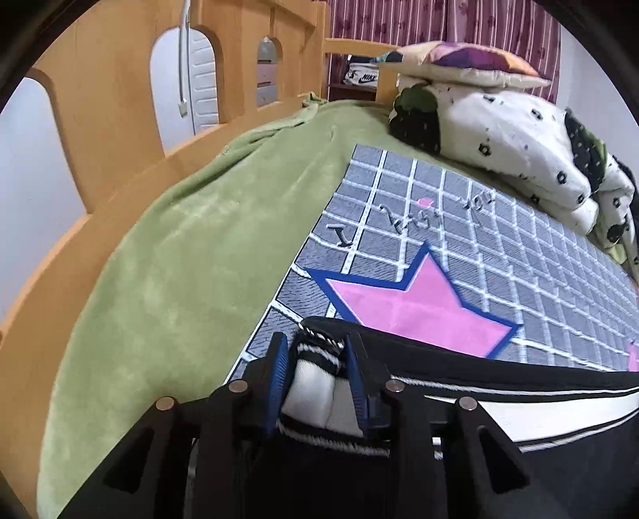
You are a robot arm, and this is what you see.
the surface at (326, 228) z-depth:
0.21 meters
camera depth of the surface at (247, 324):
0.14 meters
d(the surface at (469, 210), the surface at (369, 291)):
0.20 meters
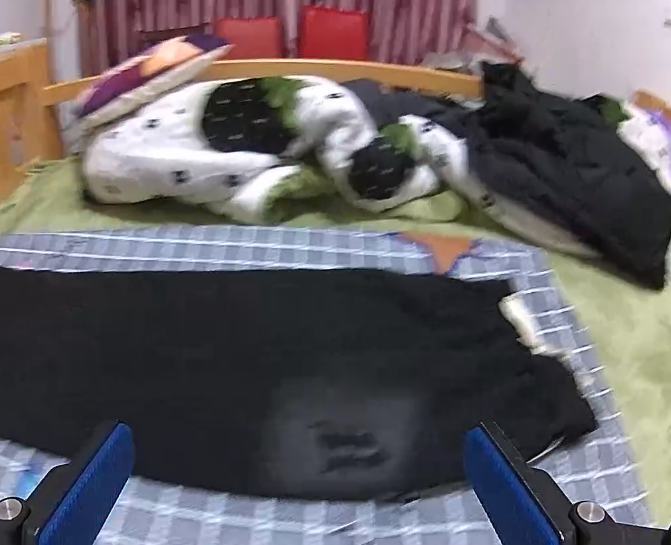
the surface at (246, 28) z-depth:
1.90 meters
camera depth of the surface at (581, 512):
0.06 meters
d(the surface at (581, 512), the surface at (612, 145)):
0.94 meters
